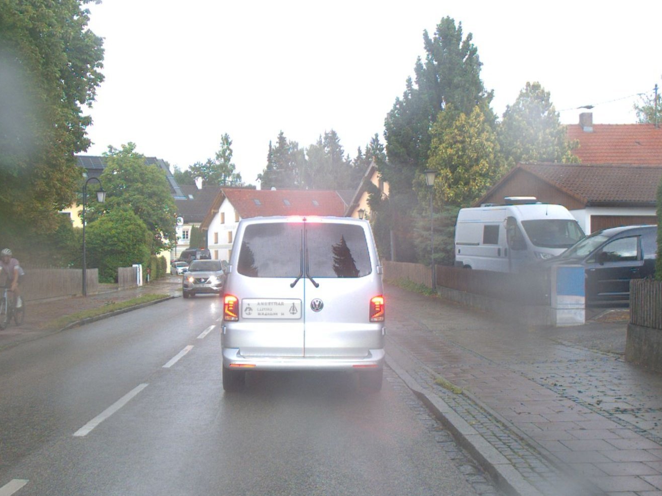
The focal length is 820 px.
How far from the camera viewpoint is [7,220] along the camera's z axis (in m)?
24.0

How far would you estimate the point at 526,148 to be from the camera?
31.7 meters

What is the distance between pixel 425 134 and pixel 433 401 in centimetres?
2603

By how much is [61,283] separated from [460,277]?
14.8 m

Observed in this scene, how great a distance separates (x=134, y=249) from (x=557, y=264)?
3450 centimetres

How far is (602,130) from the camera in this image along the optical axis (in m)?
41.1

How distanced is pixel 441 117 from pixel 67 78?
1483 cm

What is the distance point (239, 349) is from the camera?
8589 mm

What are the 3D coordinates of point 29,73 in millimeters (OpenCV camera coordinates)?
(-8310, -4594, 22199)

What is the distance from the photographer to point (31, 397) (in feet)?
29.3

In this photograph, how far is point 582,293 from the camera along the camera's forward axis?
16946 millimetres

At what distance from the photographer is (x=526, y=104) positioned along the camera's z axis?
3252 cm

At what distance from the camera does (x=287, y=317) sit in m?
8.62

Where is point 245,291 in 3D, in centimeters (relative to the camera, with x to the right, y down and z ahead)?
(-91, 44, 867)

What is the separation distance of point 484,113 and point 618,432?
2675 cm

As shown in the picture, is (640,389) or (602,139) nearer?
(640,389)

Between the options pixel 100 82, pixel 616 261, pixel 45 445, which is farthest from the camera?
pixel 100 82

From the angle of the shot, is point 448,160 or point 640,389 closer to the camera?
point 640,389

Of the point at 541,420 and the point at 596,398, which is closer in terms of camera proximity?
the point at 541,420

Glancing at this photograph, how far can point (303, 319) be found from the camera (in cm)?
868

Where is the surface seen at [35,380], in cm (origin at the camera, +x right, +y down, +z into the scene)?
(-376, 161, 1024)

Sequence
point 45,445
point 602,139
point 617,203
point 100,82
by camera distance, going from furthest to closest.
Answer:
point 602,139 → point 100,82 → point 617,203 → point 45,445

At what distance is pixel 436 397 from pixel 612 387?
6.83ft
